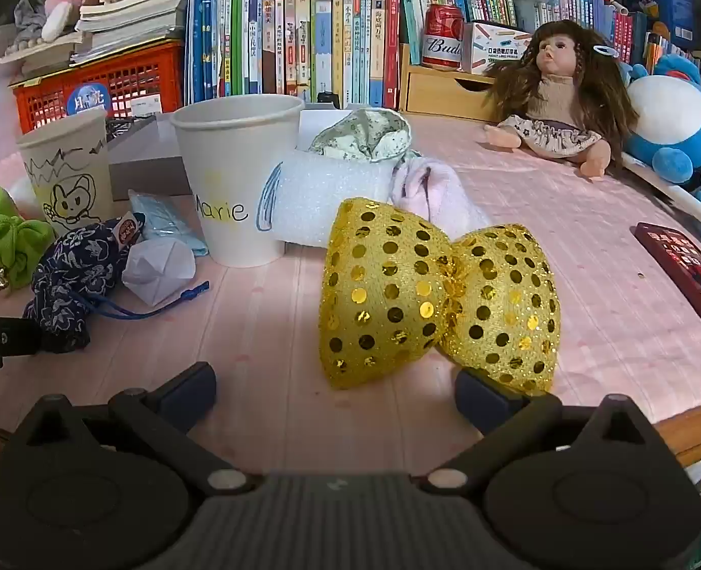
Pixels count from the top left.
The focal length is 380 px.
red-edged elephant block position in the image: no red-edged elephant block in view
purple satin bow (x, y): no purple satin bow visible
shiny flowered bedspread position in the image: not in the image
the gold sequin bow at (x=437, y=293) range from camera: 141 millimetres
